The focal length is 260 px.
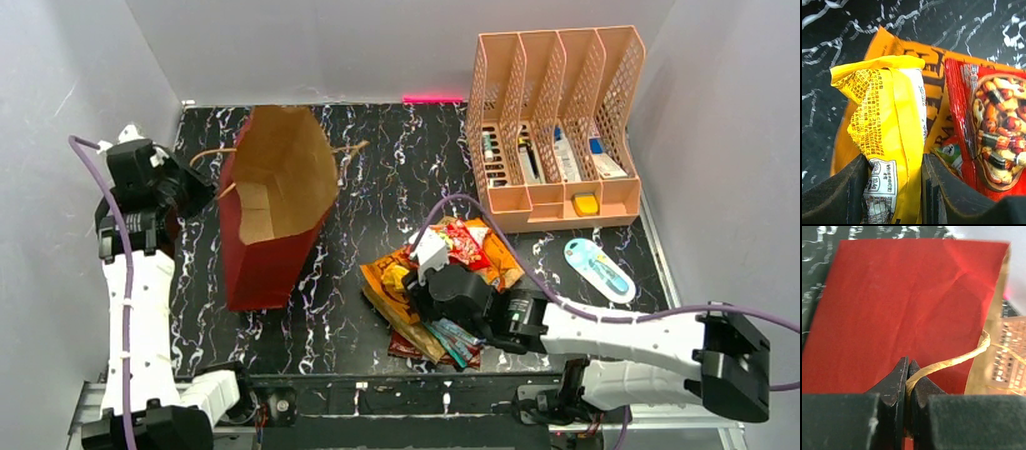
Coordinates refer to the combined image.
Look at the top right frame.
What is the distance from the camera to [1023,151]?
136mm

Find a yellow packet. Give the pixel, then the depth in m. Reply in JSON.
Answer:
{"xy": [890, 114], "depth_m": 0.136}

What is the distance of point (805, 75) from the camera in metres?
0.299

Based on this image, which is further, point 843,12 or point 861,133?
point 843,12

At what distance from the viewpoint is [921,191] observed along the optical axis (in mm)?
128

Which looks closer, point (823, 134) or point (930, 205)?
point (930, 205)

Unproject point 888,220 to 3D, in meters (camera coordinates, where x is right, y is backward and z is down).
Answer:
(-0.012, -0.119, 0.051)

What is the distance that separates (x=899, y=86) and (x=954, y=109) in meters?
0.039

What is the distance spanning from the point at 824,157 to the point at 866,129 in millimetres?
166

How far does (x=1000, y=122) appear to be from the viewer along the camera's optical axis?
0.145m

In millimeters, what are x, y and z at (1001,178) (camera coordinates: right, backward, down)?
(48, -141, 37)

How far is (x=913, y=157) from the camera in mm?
129

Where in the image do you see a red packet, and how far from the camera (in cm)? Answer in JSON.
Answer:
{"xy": [1015, 134], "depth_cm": 14.0}

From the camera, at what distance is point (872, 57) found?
0.758 ft

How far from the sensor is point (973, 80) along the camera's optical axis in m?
0.163

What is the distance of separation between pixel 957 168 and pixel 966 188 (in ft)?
0.317

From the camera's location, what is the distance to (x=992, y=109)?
149mm

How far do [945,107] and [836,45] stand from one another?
175 mm
